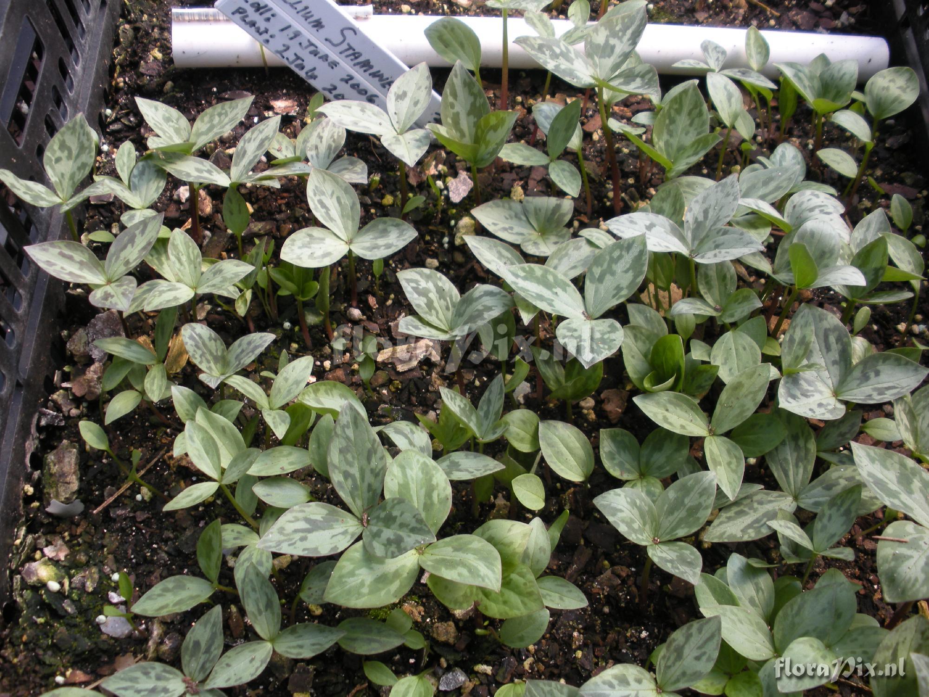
In terms of distance from the camera, does the white pvc pipe exceed the brown twig on soil located at <128, 483>?
yes
Is distance camera to the point at <896, 86> smaller than 100 cm?
yes
Along the viewing direction, how far away is the green stem located at <609, 151> (cm)?
42.1
what depth is the point at <64, 166> at
I need it in cm.
37.0
I want to know how far the point at <278, 407> is from the camera. I need it in cm.
35.9
Compute the depth of the point at <891, 491> in camera coordinates. I need it in cm.
31.4
